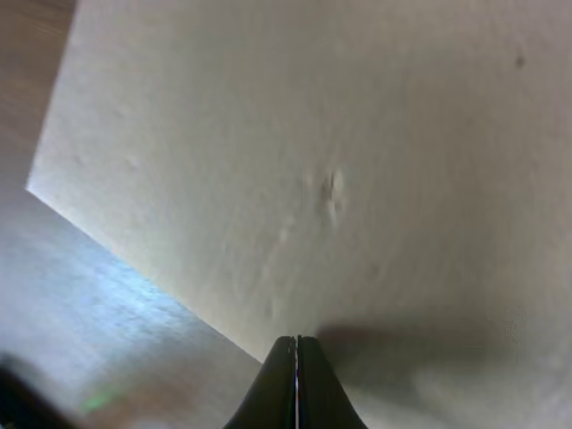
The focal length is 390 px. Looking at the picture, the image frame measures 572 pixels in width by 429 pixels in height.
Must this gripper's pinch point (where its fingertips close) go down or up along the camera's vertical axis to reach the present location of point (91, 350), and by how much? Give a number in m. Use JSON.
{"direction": "down", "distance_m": 0.071}

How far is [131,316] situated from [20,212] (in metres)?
0.144

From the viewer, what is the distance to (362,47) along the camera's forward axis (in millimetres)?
93

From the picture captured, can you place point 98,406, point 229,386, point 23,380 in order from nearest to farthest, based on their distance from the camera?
point 229,386 < point 98,406 < point 23,380

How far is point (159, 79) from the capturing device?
0.119m

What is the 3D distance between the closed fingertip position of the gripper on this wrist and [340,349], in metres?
0.011

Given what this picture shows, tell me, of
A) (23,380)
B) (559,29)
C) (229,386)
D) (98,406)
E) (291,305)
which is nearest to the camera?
(559,29)

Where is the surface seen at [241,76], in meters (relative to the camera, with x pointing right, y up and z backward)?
(-0.012, 0.038, -0.107)

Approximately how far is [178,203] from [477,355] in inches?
3.52

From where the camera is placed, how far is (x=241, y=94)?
0.108 m

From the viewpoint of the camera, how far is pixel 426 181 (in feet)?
0.283

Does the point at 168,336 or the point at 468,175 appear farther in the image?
the point at 168,336

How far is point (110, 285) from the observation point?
0.287 metres

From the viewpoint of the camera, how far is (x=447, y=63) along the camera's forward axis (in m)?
0.084

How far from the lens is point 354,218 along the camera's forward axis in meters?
0.094

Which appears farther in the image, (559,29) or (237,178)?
(237,178)

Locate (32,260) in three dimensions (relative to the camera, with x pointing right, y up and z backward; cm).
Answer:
(-21.1, -3.8, -32.7)

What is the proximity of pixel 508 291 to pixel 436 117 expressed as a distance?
0.041m

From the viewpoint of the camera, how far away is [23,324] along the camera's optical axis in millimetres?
340

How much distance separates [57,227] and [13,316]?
0.351ft

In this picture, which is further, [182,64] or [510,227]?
[182,64]

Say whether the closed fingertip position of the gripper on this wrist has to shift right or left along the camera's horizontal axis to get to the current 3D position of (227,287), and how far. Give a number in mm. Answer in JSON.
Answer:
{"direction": "left", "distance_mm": 20}

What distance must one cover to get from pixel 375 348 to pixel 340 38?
7.7cm

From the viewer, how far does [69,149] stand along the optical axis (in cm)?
13.1

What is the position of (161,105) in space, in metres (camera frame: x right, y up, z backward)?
(-0.038, 0.033, -0.119)

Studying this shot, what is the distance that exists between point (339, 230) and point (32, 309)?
0.337m

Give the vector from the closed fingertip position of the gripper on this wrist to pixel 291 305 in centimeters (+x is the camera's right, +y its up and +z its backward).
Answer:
(-0.1, 1.0, -0.8)
